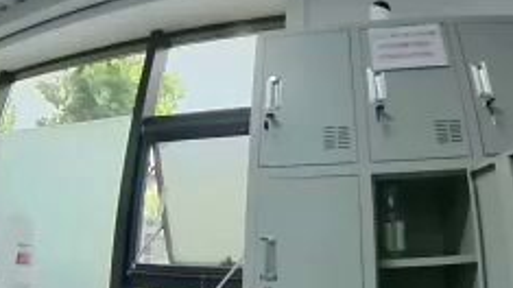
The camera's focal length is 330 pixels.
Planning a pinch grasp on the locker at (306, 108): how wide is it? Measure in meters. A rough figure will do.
0.27 meters.

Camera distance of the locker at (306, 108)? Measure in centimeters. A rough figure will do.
90 centimeters.

